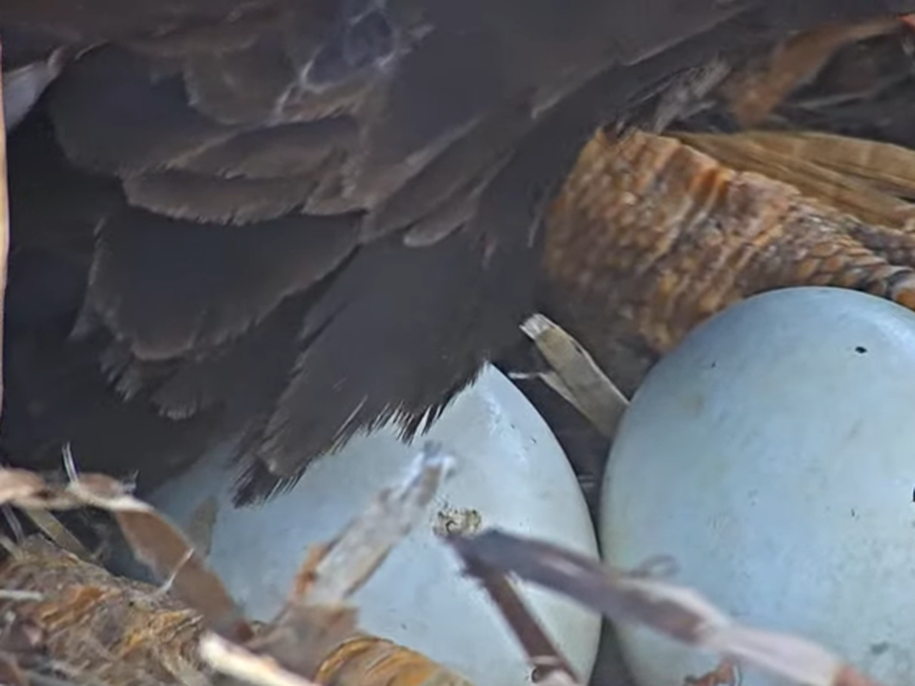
(1) Estimate the real-world distance between the large white egg located at <423, 559> and the dark brown feather located at <206, 276>. A rough figure will do.
Solution: 51 millimetres
(2) I'd like the distance from the camera to the large white egg located at <423, 559>. A rough figure will do.
Solution: 432 millimetres
